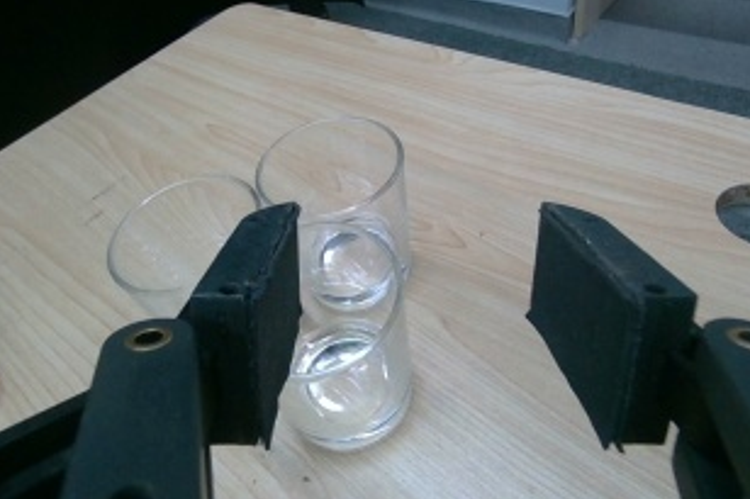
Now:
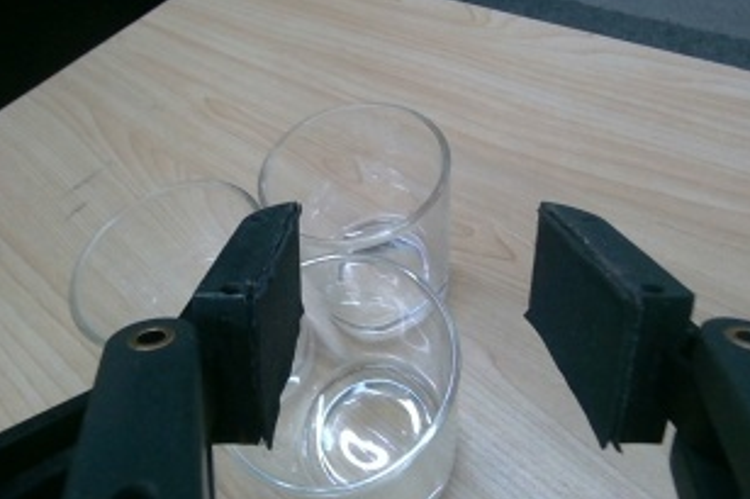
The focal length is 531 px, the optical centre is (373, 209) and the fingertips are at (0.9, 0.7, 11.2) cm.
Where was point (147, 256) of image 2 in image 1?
[157, 250]
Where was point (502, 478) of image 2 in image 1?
[447, 408]
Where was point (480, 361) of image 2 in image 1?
[434, 324]
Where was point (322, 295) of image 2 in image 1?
[308, 277]
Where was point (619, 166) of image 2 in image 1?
[553, 173]
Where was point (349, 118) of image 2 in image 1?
[328, 137]
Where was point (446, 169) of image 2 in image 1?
[400, 166]
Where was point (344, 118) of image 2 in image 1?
[324, 137]
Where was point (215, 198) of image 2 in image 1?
[219, 192]
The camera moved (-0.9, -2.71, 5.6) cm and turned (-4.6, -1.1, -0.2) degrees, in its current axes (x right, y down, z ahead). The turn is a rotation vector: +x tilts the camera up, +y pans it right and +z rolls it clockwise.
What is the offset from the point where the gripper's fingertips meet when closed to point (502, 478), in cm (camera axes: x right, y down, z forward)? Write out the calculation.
In image 1: (447, 408)
Lens distortion: small
Corrected for the turn = (447, 408) rotated by (4.6, 1.1, 0.2) degrees = (455, 361)
Disparity in y = 361 - 478 = -117 px
Pixels from centre = 361 - 209 = 152 px
Depth = (focal length * move down - pixels from centre * move ahead) / disparity = (531 * (-2.71) - 152 * 5.6) / (-117) = (-1439.01 - 851.2) / (-117) = -2290.21 / (-117) = 19.6 cm
Right of the camera = (x - centre x) * depth / focal length = (502 - 373) * 19.6 / 531 = 4.8 cm
Down from the camera = (y - centre y) * depth / focal length = (478 - 209) * 19.6 / 531 = 9.9 cm
Offset = (right, down, depth) - fingertips = (4.8, 9.9, 19.6) - (0.9, 0.7, 11.2) = (3.9, 9.2, 8.4) cm
If I closed now, would that point be between the fingertips? no
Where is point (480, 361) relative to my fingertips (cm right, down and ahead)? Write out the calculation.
In image 1: (434, 324)
Lens distortion: small
Corrected for the turn = (434, 324) rotated by (4.6, 1.1, 0.2) degrees = (443, 280)
Disparity in y = 280 - 361 = -81 px
Pixels from centre = 280 - 209 = 71 px
Depth = (focal length * move down - pixels from centre * move ahead) / disparity = (531 * (-2.71) - 71 * 5.6) / (-81) = (-1439.01 - 397.6) / (-81) = -1836.61 / (-81) = 22.7 cm
Right of the camera = (x - centre x) * depth / focal length = (480 - 373) * 22.7 / 531 = 4.6 cm
Down from the camera = (y - centre y) * depth / focal length = (361 - 209) * 22.7 / 531 = 6.5 cm
Offset = (right, down, depth) - fingertips = (4.6, 6.5, 22.7) - (0.9, 0.7, 11.2) = (3.7, 5.8, 11.5) cm
If I closed now, would that point be between the fingertips? no
